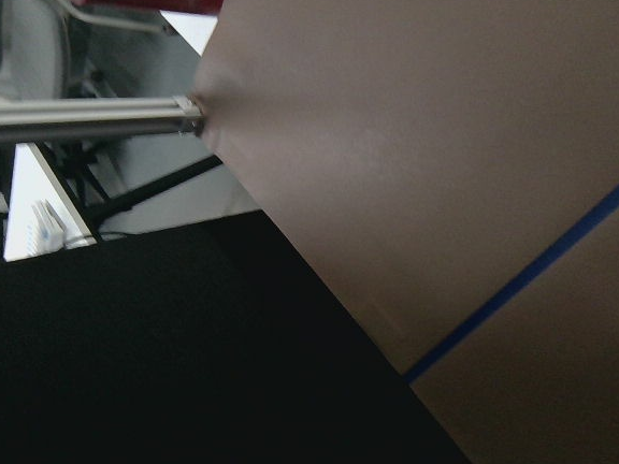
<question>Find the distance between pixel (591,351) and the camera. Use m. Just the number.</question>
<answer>0.327</answer>
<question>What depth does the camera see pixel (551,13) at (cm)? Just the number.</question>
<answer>31.1</answer>
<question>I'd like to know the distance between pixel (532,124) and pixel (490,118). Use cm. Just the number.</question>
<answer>2.9</answer>
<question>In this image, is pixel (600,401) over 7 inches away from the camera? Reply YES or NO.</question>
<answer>YES.</answer>
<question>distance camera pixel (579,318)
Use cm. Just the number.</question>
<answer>32.9</answer>
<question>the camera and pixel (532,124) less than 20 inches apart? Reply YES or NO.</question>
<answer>YES.</answer>
